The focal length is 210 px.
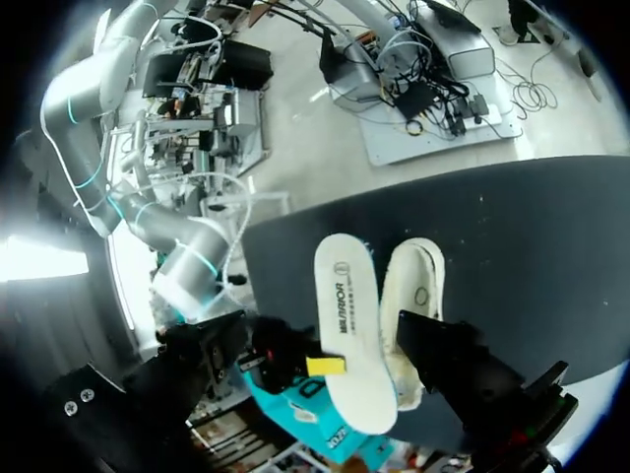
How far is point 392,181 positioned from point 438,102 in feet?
1.607

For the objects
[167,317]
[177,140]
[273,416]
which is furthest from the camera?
[177,140]

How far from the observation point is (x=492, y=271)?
0.694 feet

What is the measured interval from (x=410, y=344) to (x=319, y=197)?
1.356m

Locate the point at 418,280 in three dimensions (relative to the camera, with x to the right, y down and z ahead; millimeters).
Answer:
(142, 55, 274)

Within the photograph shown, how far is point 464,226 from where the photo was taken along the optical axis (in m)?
0.234

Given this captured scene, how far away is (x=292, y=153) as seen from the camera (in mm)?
1486

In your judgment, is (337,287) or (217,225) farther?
(217,225)

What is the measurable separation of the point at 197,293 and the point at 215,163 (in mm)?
2974

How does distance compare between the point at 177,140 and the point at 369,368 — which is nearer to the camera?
the point at 369,368

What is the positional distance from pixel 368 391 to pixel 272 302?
48.7cm

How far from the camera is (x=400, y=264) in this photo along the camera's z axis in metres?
0.262

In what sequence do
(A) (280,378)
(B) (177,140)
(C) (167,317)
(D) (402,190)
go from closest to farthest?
(A) (280,378)
(D) (402,190)
(C) (167,317)
(B) (177,140)

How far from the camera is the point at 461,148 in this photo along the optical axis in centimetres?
72.8

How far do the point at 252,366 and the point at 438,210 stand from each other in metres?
0.314

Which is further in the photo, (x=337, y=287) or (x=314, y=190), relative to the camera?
(x=314, y=190)

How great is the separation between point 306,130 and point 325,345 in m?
1.470

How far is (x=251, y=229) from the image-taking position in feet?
2.056

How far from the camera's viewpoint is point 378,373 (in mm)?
167

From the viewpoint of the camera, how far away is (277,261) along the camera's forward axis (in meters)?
0.553

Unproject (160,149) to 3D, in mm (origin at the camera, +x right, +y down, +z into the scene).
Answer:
(-2721, -1576, 2499)

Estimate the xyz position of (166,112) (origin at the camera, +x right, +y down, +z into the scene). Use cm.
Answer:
(-164.2, -137.7, 143.2)

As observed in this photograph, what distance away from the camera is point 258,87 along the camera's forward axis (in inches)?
62.54
